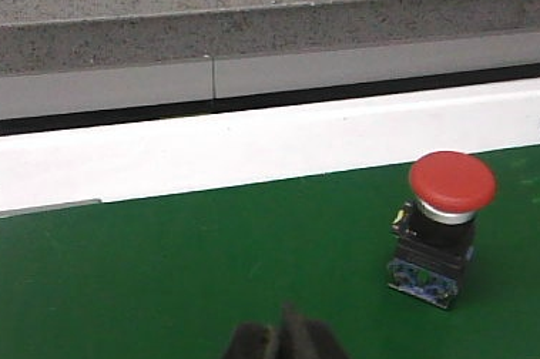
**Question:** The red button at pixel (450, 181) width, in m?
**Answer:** About 0.038m across.

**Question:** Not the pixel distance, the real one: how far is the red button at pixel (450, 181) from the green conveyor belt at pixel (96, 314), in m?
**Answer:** Just about 0.183m.

